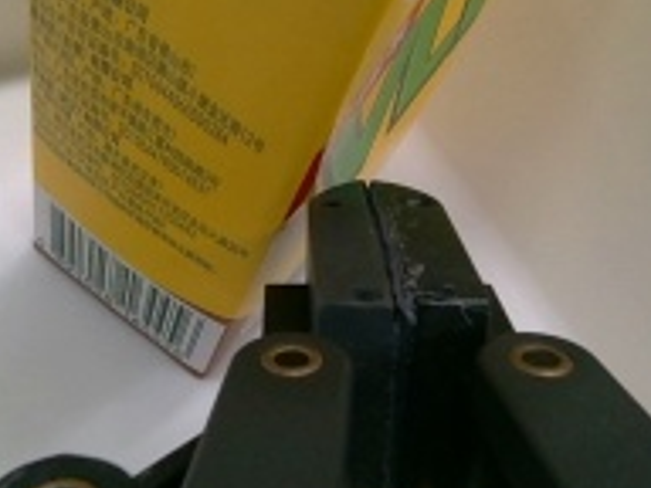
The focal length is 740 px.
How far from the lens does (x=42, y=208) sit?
0.366 ft

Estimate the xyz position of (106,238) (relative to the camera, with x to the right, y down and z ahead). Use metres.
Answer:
(-0.032, -0.001, 0.106)

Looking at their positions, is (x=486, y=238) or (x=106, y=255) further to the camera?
(x=486, y=238)

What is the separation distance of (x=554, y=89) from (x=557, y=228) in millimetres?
29

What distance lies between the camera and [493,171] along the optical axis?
16.2 cm

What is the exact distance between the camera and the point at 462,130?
0.165 meters

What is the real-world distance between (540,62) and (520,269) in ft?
0.150

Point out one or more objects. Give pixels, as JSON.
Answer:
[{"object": "carton", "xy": [205, 83]}]

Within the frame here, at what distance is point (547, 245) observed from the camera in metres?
0.158

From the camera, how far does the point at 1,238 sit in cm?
13.5

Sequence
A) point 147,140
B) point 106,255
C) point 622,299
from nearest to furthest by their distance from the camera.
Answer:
point 147,140, point 106,255, point 622,299

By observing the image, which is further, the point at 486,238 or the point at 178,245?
the point at 486,238

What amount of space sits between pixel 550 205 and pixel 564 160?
0.034 ft

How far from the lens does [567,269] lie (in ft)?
0.511

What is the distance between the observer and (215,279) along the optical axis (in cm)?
9.9

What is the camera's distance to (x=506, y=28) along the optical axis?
147 millimetres

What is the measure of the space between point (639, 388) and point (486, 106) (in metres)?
0.066

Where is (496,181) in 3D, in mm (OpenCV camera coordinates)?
(37, -14, 162)
